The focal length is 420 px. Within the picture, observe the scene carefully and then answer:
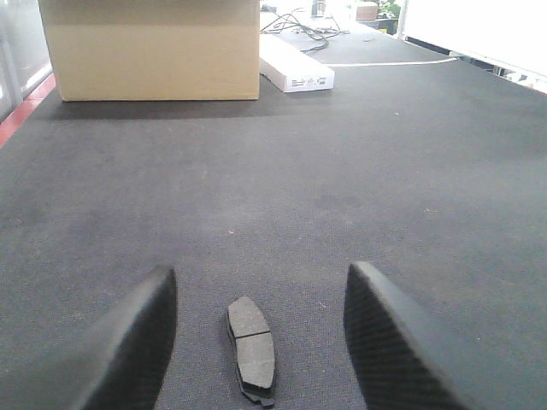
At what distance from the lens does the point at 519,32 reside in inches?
48.61

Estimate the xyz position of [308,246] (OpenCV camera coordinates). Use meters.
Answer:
(0.053, 0.072, 0.507)

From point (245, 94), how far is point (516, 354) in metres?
0.774

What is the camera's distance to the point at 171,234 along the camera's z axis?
52.2cm

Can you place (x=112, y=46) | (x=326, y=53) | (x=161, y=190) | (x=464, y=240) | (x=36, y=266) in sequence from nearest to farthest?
(x=36, y=266), (x=464, y=240), (x=161, y=190), (x=112, y=46), (x=326, y=53)

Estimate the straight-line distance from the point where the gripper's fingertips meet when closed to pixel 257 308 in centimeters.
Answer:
29.0

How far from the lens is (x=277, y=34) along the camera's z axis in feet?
6.122

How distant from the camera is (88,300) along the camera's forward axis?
0.421m

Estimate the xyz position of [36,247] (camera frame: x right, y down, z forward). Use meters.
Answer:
(-0.264, 0.071, 0.493)

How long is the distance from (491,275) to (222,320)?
0.297 m

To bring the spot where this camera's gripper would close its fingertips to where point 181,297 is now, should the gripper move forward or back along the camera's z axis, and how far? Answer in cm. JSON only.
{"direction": "forward", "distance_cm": 30.6}

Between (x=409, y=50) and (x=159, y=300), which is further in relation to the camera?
(x=409, y=50)

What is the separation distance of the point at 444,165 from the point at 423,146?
79mm

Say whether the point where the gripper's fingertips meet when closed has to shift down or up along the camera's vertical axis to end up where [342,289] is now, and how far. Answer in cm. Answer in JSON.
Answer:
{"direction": "down", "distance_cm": 7.8}

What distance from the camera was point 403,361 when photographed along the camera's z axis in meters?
0.081

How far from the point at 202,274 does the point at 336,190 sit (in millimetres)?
263

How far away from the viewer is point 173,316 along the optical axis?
116mm

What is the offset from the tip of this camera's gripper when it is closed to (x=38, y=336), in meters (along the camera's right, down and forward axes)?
(-0.202, 0.105, 0.260)

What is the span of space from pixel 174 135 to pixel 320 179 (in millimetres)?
314

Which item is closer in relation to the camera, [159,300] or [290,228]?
[159,300]

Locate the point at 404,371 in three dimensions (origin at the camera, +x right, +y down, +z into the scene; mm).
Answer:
(27, 35, 81)

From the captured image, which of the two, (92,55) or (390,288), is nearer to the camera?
(390,288)

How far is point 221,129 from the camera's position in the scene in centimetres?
84.5

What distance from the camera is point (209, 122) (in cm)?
87.3

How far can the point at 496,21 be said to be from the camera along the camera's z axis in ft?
4.340

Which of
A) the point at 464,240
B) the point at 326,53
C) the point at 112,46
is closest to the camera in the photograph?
the point at 464,240

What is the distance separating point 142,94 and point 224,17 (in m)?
0.253
